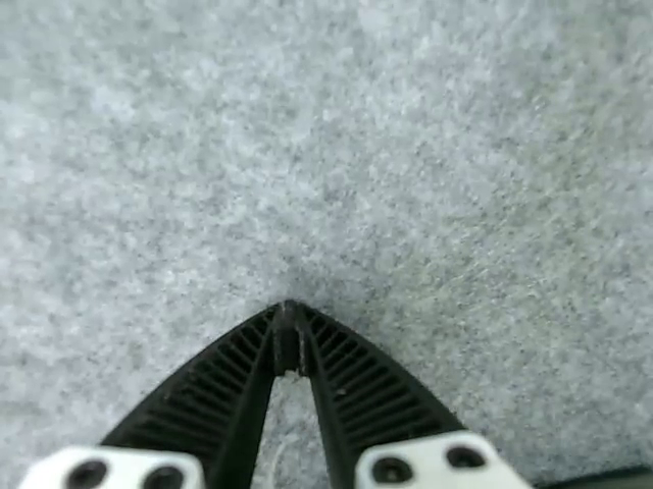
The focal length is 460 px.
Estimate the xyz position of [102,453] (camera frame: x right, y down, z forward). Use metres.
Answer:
(-0.034, 0.034, 0.074)

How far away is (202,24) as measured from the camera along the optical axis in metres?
0.14

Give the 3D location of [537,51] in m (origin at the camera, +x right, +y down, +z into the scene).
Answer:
(0.072, -0.061, 0.151)

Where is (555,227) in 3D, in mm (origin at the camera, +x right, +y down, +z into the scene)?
(89, -4, 172)

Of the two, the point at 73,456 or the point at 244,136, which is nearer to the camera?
the point at 73,456

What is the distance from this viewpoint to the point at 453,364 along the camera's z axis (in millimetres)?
185

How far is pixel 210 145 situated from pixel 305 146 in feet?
0.10

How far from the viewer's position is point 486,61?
151mm

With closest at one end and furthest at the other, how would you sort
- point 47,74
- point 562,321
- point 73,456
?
point 73,456
point 47,74
point 562,321

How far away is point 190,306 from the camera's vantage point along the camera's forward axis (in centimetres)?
16.6

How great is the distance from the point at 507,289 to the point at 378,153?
75 mm

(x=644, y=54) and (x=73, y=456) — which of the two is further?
(x=644, y=54)

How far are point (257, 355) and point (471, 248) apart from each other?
0.319 feet

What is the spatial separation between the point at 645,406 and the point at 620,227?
8.7cm

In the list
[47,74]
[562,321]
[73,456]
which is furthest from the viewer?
[562,321]

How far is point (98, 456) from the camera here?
0.242 feet

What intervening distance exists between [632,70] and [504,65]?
0.150ft

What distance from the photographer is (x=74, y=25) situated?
0.450 ft

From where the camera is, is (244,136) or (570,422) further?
(570,422)

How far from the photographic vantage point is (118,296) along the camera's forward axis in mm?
163

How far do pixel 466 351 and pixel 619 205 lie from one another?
0.08m

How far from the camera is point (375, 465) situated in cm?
7.4

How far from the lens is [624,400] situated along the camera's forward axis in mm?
199
